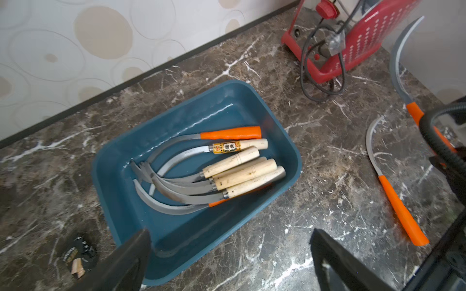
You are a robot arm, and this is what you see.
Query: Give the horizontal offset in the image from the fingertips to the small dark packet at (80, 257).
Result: Left: 0.270 metres
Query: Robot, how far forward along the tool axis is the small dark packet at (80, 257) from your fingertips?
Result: 0.112 metres
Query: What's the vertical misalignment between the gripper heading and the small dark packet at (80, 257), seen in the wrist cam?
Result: Down: 0.211 metres
